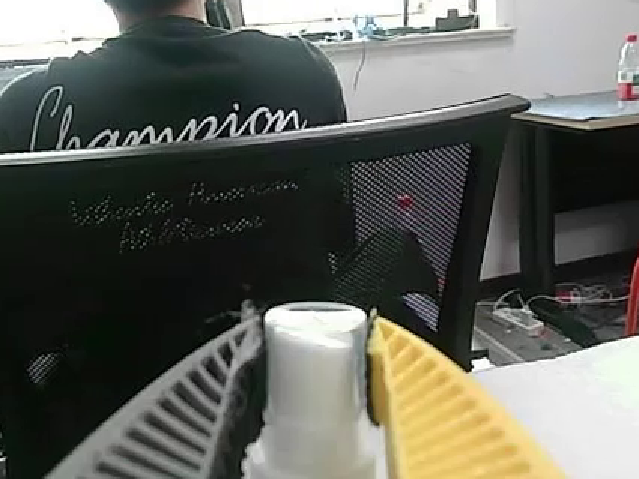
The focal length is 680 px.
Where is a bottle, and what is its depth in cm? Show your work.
Position in the image: (632, 66)
Edge pixels: (630, 33), (630, 99)
Size in the image = 99 - 33 = 66 px
Real size ≈ 17.0 cm
Distance from the camera = focal length · real size / size in the image = 680 · 17.0 / 66 = 175.2 cm
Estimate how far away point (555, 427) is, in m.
0.400
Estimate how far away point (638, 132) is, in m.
1.957
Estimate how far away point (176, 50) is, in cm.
72.1
